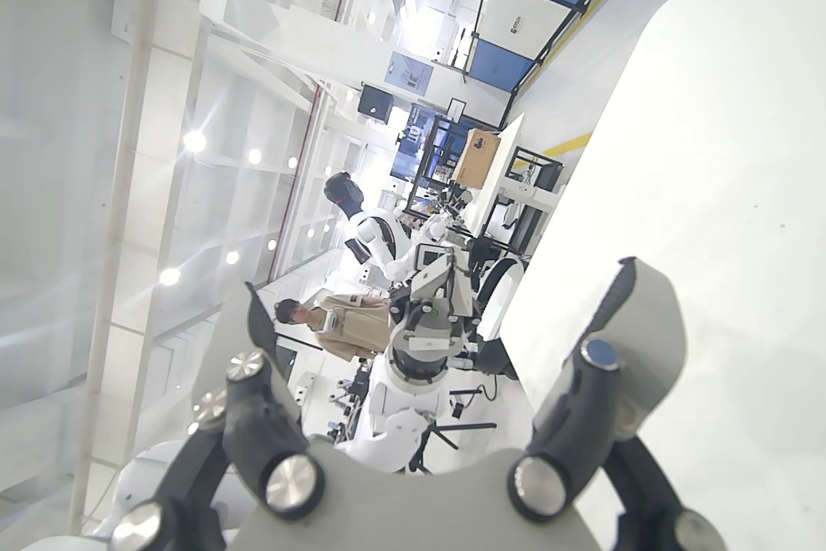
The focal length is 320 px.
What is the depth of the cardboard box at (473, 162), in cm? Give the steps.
True size: about 32.8 cm
Edges: (466, 185), (485, 132)
Size in the image = sqrt((485 - 466)^2 + (185 - 132)^2) = 56 px
Distance from the camera = focal length * true size / size in the image = 320 * 32.8 / 56 = 187.4 cm
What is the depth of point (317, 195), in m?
5.41
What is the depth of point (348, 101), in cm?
502.5
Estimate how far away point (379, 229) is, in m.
1.38
